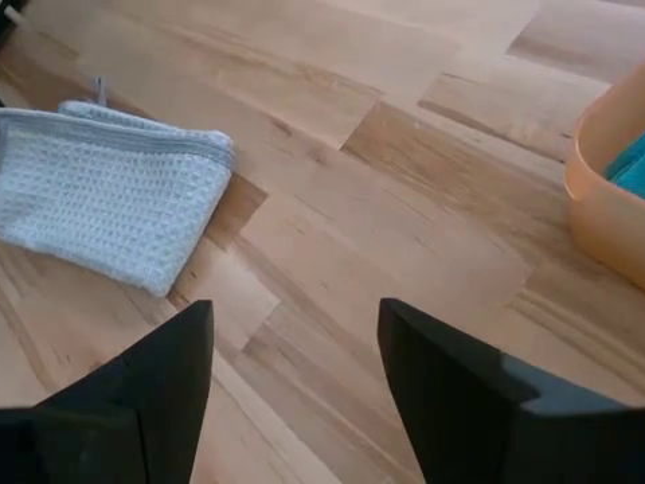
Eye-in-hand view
(1) Measure how far the teal towel located at <644, 170> is from the gripper's fingertips. Measure in m. Round it.
Solution: 0.13 m
